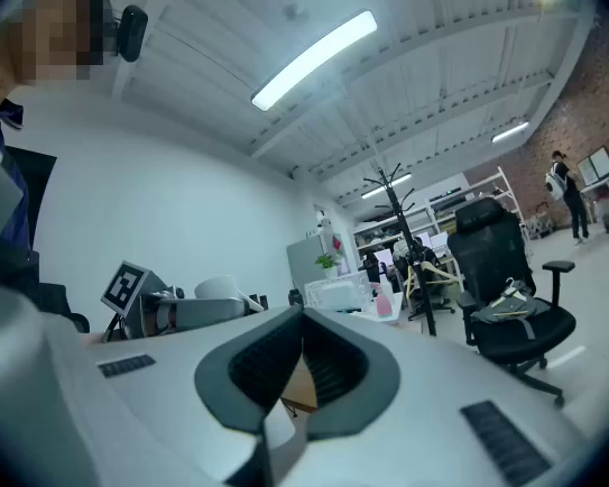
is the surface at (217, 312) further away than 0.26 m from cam no
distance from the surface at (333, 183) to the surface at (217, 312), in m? 3.674 m
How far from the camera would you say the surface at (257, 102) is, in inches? 42.2 in
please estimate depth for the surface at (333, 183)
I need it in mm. 3491 mm
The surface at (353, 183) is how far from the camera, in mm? 3664 mm
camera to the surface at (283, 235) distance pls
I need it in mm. 2114 mm
